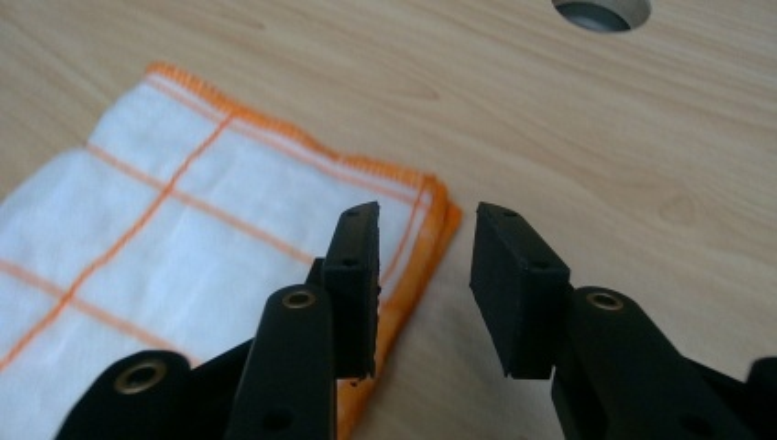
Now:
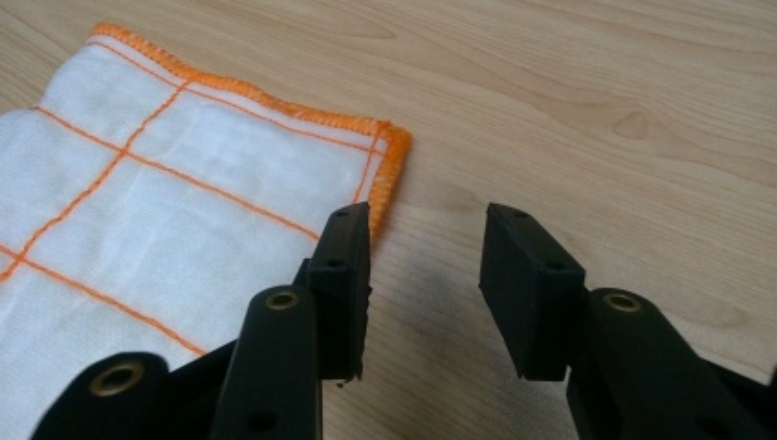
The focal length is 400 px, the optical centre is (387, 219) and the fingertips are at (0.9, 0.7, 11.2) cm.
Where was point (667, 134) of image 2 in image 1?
[715, 222]
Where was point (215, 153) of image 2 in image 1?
[261, 195]
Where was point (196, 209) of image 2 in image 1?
[243, 254]
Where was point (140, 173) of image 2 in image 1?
[185, 213]
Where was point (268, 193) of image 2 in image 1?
[315, 243]
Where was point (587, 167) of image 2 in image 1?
[633, 253]
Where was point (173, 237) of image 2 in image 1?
[220, 283]
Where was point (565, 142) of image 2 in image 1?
[610, 224]
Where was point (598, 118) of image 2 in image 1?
[644, 200]
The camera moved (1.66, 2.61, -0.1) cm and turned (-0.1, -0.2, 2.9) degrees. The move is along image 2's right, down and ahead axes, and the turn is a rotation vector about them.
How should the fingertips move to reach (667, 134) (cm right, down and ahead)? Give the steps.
In image 1: (715, 222)
Lens distortion: small
With the camera's turn undone = (715, 222) rotated by (0.1, 0.2, -2.9) degrees = (717, 205)
Disparity in y = 205 - 134 = 71 px
Pixels from centre = 205 - 219 = -14 px
Depth = (focal length * move down - pixels from centre * move ahead) / disparity = (400 * 2.61 - (-14) * (-0.1)) / 71 = (1044 - 1.4) / 71 = 1042.6 / 71 = 14.7 cm
Right of the camera = (x - centre x) * depth / focal length = (667 - 387) * 14.7 / 400 = 10.3 cm
Down from the camera = (y - centre y) * depth / focal length = (134 - 219) * 14.7 / 400 = -3.1 cm
Offset = (right, down, depth) - fingertips = (10.3, -3.1, 14.7) - (0.9, 0.7, 11.2) = (9.4, -3.8, 3.5) cm
If I closed now, would that point be between the fingertips? no
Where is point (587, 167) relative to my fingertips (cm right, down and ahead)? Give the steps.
In image 1: (633, 253)
Lens distortion: small
With the camera's turn undone = (633, 253) rotated by (0.1, 0.2, -2.9) degrees = (636, 240)
Disparity in y = 240 - 167 = 73 px
Pixels from centre = 240 - 219 = 21 px
Depth = (focal length * move down - pixels from centre * move ahead) / disparity = (400 * 2.61 - 21 * (-0.1)) / 73 = (1044 - (-2.1)) / 73 = 1046.1 / 73 = 14.3 cm
Right of the camera = (x - centre x) * depth / focal length = (587 - 387) * 14.3 / 400 = 7.2 cm
Down from the camera = (y - centre y) * depth / focal length = (167 - 219) * 14.3 / 400 = -1.9 cm
Offset = (right, down, depth) - fingertips = (7.2, -1.9, 14.3) - (0.9, 0.7, 11.2) = (6.3, -2.6, 3.1) cm
If I closed now, would that point be between the fingertips? no
